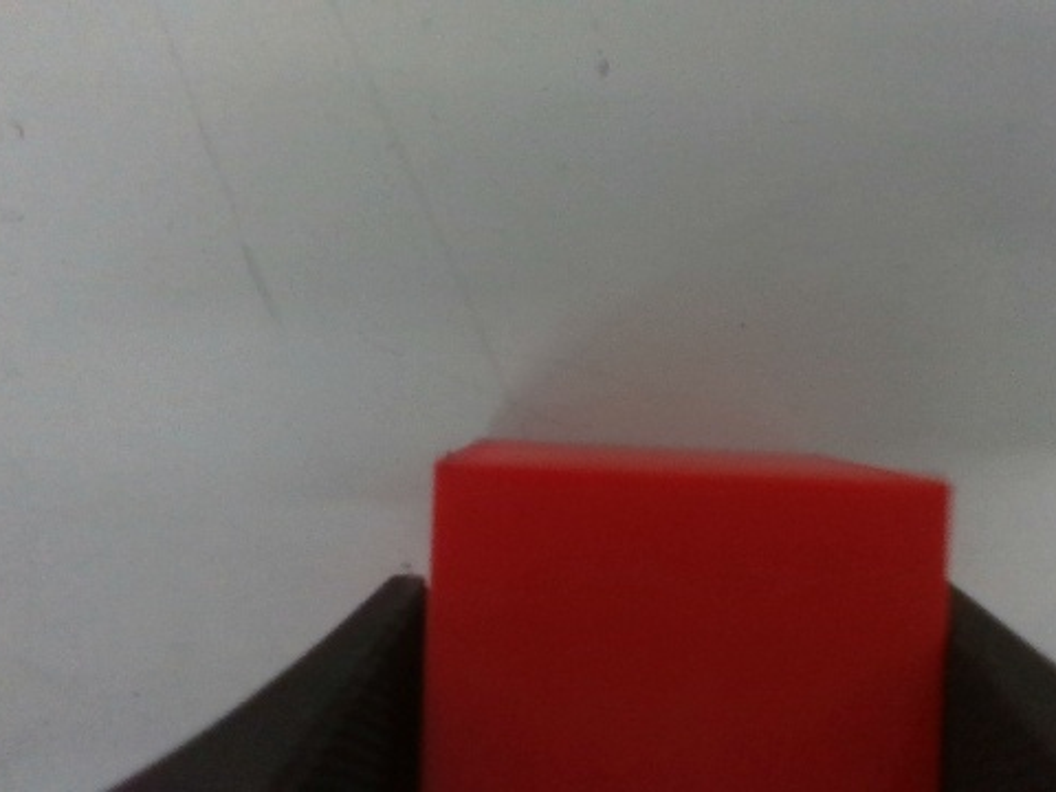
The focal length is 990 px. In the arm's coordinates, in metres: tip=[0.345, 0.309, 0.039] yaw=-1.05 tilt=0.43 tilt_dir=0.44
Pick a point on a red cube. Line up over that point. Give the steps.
Red cube: pixel (687, 617)
Where the gripper would land: (660, 659)
Error right in the picture: about 0.001 m
Error up in the picture: about 0.009 m
Picture right, in the arm's axes = (cos(yaw), sin(yaw)) = (cos(-1.05), sin(-1.05)) = (0.498, -0.867)
Picture up, in the arm's axes = (-sin(yaw), cos(yaw)) = (0.867, 0.498)
Move = error right * picture right + error up * picture up = 0.001 * (0.498, -0.867) + 0.009 * (0.867, 0.498) = (0.008, 0.004) m
Goal = tip + move = (0.345, 0.309) + (0.008, 0.004) = (0.353, 0.313) m
Length of the move = sqrt(0.008^2 + 0.004^2) = 0.009 m
Lined up to begin with (within 0.02 m)? 0.009 < 0.02, so yes
